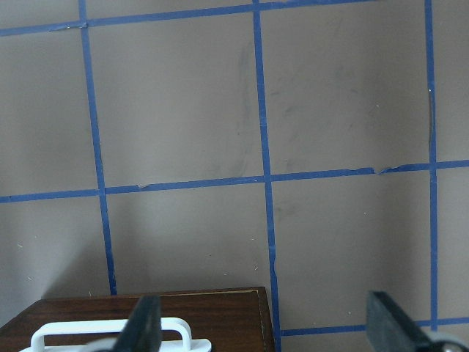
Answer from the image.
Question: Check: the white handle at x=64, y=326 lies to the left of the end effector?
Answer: yes

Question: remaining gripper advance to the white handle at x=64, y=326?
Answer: 0.191 m

